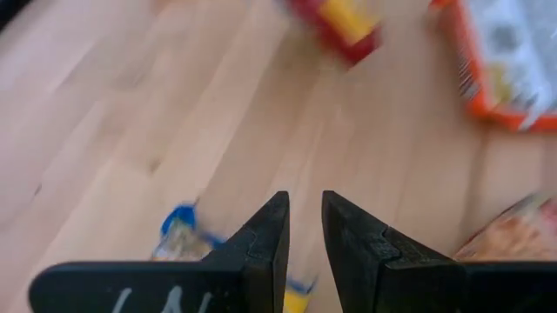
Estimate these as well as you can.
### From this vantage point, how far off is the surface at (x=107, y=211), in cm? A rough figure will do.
22 centimeters

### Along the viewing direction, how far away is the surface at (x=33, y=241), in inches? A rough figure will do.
8 inches

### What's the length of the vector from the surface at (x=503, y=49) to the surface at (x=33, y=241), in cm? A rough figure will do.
39 centimeters

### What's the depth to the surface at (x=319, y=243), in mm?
200 millimeters

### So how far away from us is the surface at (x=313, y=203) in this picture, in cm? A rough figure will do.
21 centimeters

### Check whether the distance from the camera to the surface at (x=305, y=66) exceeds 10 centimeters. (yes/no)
Yes

